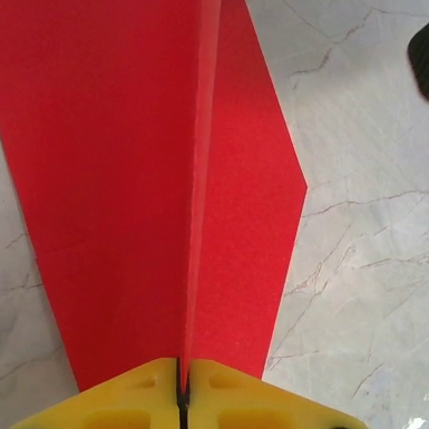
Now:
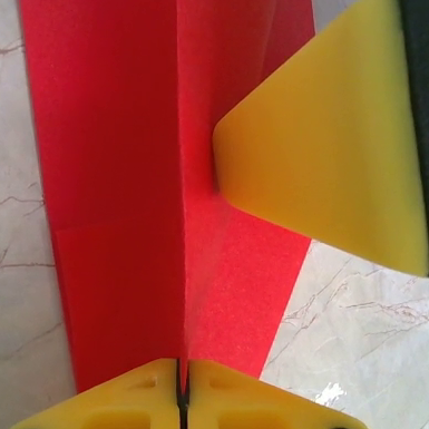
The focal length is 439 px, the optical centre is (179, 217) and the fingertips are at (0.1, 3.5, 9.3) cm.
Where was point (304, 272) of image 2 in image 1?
[304, 244]
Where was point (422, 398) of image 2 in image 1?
out of view
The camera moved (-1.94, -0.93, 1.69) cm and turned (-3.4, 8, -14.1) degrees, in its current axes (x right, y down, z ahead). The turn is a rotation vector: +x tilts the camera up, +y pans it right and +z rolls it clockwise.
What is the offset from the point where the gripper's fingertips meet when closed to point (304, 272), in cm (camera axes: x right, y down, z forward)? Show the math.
Match in image 1: (304, 244)
Lens distortion: small
Corrected for the turn = (304, 244) rotated by (3.4, -8, 14.1) degrees = (233, 239)
Shift in x = 233 - 304 = -71 px
Pixels from centre = 233 - 179 = 54 px
Depth = (focal length · move right - pixels from centre · move ahead) / shift = (439 · (-1.94) - 54 · 1.69) / (-71) = (-851.66 - 91.26) / (-71) = -942.92 / (-71) = 13.3 cm
Right of the camera = (x - centre x) · depth / focal length = (304 - 179) · 13.3 / 439 = 3.8 cm
Down from the camera = (y - centre y) · depth / focal length = (272 - 217) · 13.3 / 439 = 1.7 cm
From the fingertips = (right, down, depth) - fingertips = (3.8, 1.7, 13.3) - (0.1, 3.5, 9.3) = (3.7, -1.8, 4.0) cm
Between the fingers? no
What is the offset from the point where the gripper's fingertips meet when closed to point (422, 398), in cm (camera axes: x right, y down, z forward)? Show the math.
Match in image 1: out of view, so can't triangulate
Estimated depth ≈ 18.0 cm
Right of the camera ≈ 10.1 cm
Down from the camera ≈ 7.5 cm
From the fingertips = (right, down, depth) - fingertips = (10.1, 7.5, 18.0) - (0.1, 3.5, 9.3) = (10.0, 4.0, 8.7) cm
Between the fingers? no
